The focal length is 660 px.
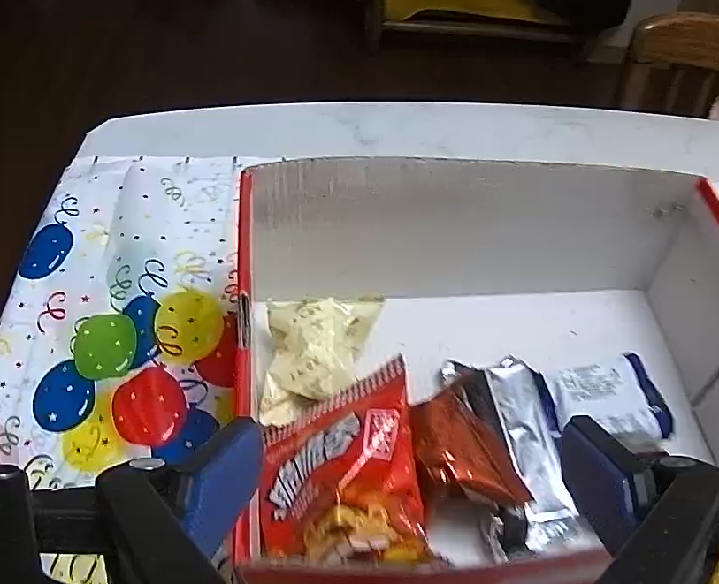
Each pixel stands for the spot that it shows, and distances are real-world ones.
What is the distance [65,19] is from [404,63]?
4.194 ft

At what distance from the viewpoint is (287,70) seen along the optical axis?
6.372 feet

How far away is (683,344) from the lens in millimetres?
398

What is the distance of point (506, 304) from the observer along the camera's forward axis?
43.3 cm

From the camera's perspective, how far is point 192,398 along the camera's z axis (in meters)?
0.37

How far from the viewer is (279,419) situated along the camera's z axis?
340mm

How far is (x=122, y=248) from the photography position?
0.43 m

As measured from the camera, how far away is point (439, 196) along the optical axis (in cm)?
37.2

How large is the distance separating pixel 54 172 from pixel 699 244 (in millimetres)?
1603

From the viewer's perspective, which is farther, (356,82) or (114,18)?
(114,18)

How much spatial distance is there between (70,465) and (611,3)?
2.10 m

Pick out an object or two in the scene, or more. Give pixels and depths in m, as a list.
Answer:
- bench (509,129): 0.570 m
- red bag (346,482): 0.271 m
- pale yellow bag (319,350): 0.342 m

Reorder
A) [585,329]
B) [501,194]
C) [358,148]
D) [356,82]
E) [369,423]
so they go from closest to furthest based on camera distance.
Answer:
[369,423]
[501,194]
[585,329]
[358,148]
[356,82]

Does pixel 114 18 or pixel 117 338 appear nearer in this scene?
pixel 117 338

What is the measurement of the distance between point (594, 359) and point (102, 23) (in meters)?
2.26

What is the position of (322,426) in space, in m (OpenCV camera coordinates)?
(-0.018, 0.063, 0.305)

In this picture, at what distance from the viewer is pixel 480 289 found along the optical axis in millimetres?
431

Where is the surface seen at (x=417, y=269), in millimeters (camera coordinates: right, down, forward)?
(36, -14, 411)
